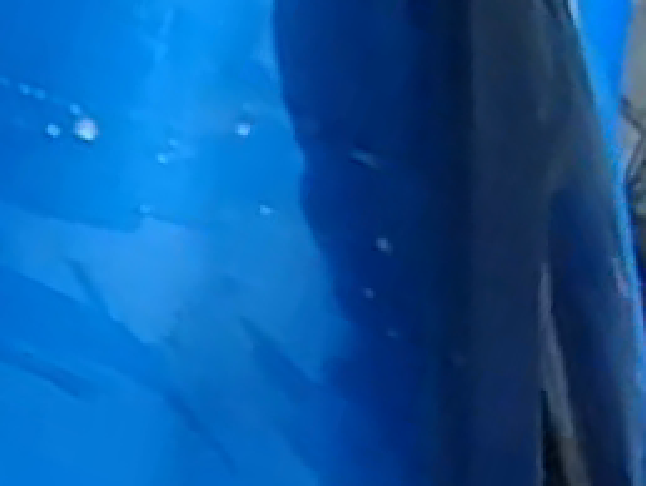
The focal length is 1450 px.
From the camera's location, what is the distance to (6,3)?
0.900 feet

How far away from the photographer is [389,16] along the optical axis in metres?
0.328

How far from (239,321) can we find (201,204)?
24 mm

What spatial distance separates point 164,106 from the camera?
0.281 m

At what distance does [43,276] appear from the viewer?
25.5 cm

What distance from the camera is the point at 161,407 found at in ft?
0.840

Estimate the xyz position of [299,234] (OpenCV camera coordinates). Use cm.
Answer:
(-0.5, -0.2, 28.4)

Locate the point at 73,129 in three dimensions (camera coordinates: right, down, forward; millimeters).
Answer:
(-46, -21, 267)

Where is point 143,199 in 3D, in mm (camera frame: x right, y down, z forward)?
(-33, -8, 271)

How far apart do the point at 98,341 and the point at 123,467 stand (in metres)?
0.022

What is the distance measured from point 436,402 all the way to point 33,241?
0.085m

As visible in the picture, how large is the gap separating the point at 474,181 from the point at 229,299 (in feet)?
0.253

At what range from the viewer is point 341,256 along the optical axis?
288mm

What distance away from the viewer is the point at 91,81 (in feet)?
0.904

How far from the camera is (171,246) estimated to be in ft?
0.884

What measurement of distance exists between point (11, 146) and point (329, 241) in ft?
0.215

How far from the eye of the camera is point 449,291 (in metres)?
0.301
